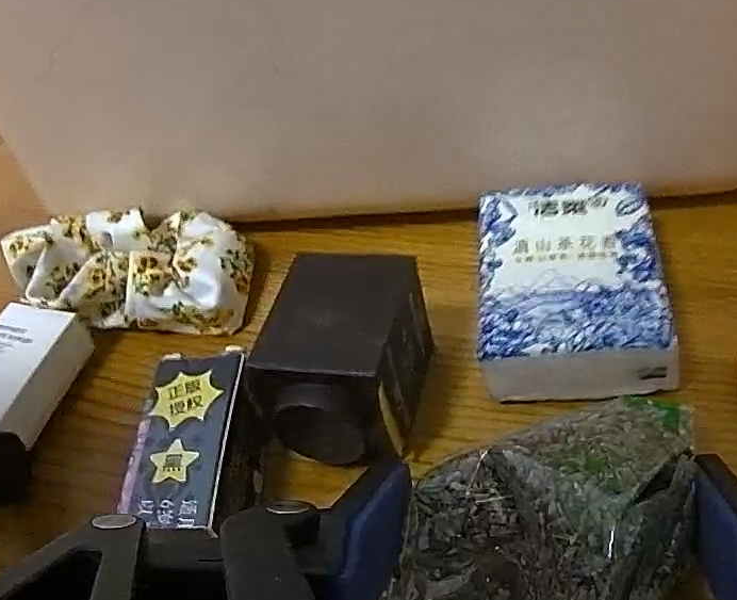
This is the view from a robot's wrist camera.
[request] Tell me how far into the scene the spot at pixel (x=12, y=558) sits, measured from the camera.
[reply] 0.191 meters
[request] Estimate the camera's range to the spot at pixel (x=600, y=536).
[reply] 0.116 meters
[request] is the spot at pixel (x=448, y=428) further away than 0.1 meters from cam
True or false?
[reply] true
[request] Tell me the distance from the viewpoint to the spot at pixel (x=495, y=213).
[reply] 0.216 meters
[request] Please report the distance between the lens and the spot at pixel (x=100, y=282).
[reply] 0.234 meters
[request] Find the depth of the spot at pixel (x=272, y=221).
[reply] 0.262 meters
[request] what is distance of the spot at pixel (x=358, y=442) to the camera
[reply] 0.180 meters
